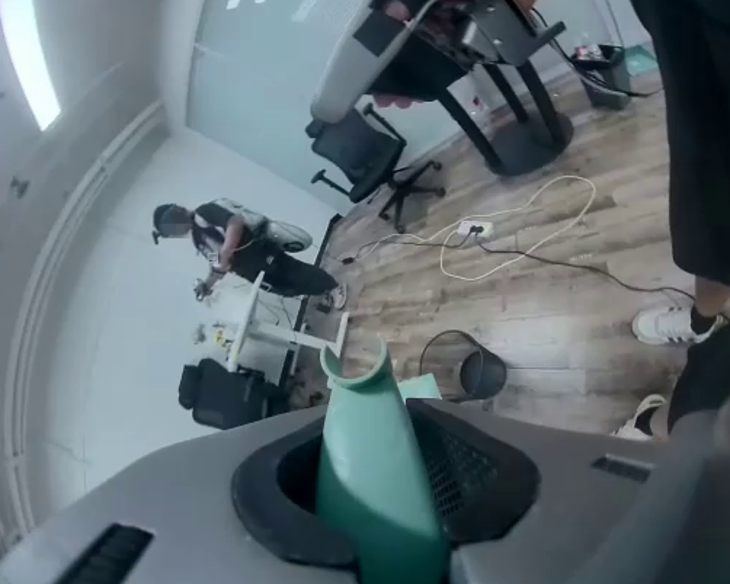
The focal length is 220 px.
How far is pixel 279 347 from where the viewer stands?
2426mm

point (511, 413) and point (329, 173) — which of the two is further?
point (329, 173)

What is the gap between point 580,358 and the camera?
50.0 cm

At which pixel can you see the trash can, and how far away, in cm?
[461, 365], 82.2 cm

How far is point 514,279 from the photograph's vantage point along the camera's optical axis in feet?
2.61

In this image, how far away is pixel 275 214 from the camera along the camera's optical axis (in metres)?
2.51

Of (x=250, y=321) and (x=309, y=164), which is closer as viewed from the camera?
(x=250, y=321)

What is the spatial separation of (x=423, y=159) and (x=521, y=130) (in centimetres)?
94.5

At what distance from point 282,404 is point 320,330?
101.8 cm

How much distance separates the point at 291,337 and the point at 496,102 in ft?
7.56

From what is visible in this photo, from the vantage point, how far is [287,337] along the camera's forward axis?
54.40 inches

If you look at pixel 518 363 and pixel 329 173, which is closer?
pixel 518 363

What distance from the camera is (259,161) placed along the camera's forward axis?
7.573 feet

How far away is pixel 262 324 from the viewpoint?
130.1 centimetres

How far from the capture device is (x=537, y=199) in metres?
0.80

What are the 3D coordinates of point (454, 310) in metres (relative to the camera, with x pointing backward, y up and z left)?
(-0.987, -0.087, -0.424)

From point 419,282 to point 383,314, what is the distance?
1.070 ft

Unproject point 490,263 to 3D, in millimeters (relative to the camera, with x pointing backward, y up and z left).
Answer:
(-910, 132, -575)
